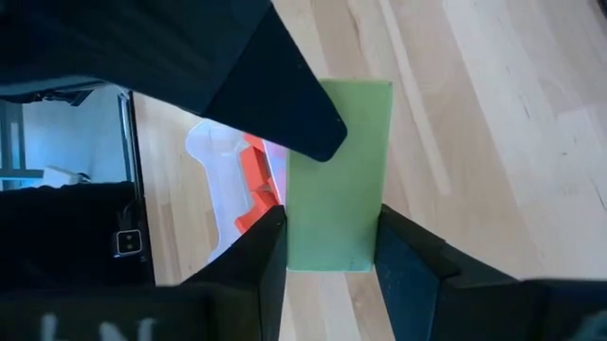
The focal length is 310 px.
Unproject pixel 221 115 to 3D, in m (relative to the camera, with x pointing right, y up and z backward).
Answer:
(-0.018, 0.012, -0.066)

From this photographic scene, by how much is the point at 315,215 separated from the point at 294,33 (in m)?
0.401

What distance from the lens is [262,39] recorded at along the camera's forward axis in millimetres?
66

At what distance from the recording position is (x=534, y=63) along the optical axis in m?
0.268

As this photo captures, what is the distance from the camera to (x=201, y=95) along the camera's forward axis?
0.062 meters

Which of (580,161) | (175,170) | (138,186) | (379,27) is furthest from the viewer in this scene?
(138,186)

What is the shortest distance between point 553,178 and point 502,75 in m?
0.102

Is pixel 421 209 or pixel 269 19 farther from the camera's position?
pixel 421 209

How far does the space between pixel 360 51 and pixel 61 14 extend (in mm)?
362

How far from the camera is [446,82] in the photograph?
1.021 ft

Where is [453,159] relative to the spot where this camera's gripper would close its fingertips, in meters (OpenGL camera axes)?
(0.140, 0.029, -0.194)

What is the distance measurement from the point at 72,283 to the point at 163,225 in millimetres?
174

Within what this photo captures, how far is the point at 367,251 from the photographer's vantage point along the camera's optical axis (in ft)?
0.317

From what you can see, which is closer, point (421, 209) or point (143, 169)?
point (421, 209)

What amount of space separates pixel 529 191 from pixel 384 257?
0.810 ft

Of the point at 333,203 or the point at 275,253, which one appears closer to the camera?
the point at 275,253

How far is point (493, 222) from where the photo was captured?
0.917ft

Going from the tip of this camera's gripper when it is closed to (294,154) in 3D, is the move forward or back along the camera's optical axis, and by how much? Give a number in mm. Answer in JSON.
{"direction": "back", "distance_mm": 17}

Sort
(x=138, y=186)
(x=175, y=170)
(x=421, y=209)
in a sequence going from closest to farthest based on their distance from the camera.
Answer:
(x=421, y=209) → (x=175, y=170) → (x=138, y=186)

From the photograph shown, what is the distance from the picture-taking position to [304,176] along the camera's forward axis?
3.65 inches

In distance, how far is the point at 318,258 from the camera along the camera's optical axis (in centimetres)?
9.7

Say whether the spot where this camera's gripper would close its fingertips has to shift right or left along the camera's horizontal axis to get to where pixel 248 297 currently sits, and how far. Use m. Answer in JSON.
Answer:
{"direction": "left", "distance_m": 0.019}

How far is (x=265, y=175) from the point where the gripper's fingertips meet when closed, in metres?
0.310

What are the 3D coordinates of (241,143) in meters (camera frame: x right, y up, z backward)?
(-0.091, 0.040, -0.457)

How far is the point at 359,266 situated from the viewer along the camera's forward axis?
0.098 meters

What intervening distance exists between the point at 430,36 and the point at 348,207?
0.301 metres

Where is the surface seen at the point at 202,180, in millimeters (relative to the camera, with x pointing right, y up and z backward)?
(-177, -18, -543)
